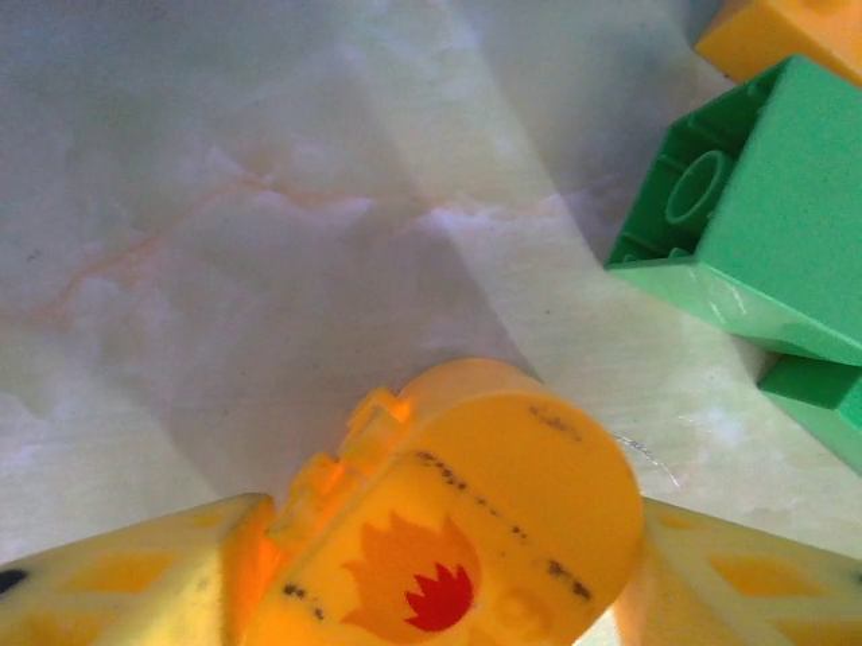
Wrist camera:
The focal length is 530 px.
Question: After a left-right mirror of this image, would the green plastic block at 815,390 sit in the left or right half?
Answer: left

Question: Measured horizontally, which side edge of the photo is a shorter distance from the green plastic block at 815,390: right or left?
Answer: right

